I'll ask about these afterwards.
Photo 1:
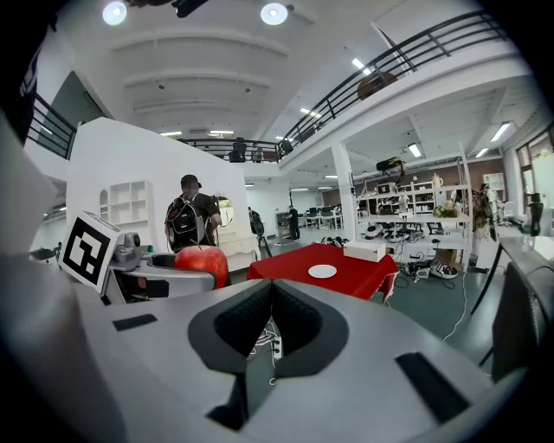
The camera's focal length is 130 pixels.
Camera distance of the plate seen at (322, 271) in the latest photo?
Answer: 0.68 m
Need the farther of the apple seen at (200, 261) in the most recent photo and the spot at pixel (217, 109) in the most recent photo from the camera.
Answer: The spot at pixel (217, 109) in the most recent photo
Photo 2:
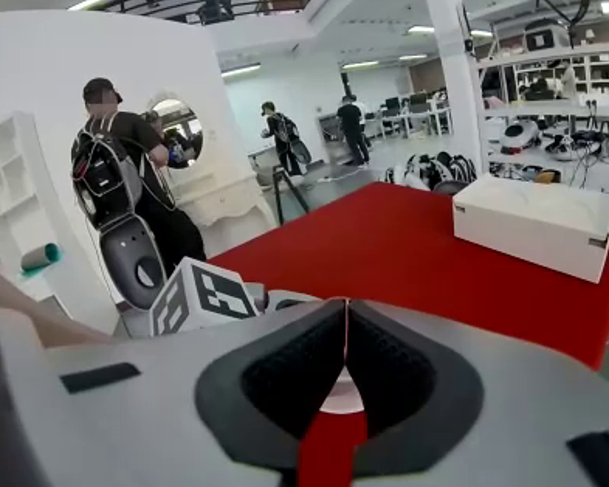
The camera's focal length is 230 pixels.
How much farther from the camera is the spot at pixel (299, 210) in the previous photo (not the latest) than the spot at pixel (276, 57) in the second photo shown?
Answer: 2.58 m
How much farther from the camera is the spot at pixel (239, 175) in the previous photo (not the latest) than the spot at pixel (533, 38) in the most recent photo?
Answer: 1.73 m
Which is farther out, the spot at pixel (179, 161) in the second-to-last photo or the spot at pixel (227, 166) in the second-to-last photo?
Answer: The spot at pixel (227, 166) in the second-to-last photo
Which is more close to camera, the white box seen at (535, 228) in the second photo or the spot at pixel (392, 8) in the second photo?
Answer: The white box seen at (535, 228) in the second photo
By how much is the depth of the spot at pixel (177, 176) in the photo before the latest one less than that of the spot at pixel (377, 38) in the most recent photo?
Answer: 1.81 m
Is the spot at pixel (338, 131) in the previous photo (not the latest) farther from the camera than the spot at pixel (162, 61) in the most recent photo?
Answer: Yes
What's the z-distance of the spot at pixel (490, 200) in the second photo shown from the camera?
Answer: 0.30 m
